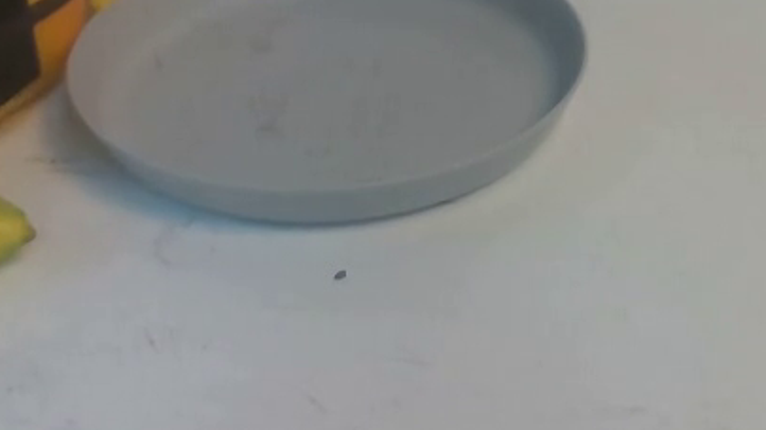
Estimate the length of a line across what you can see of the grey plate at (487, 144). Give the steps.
Real span: about 19.3 cm
Opposite edges: (67, 93), (582, 66)
Apparent span = sqrt((582 - 67)^2 + (93 - 66)^2) = 516 px
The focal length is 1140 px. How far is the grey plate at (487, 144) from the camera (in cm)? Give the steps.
Distance from the camera = focal length * real span / apparent span = 1140 * 19.3 / 516 = 42.6 cm
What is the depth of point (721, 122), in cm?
44.6
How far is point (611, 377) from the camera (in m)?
0.338
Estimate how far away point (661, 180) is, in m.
0.414
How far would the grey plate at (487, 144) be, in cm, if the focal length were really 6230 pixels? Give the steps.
Distance from the camera = focal length * real span / apparent span = 6230 * 19.3 / 516 = 233.0 cm
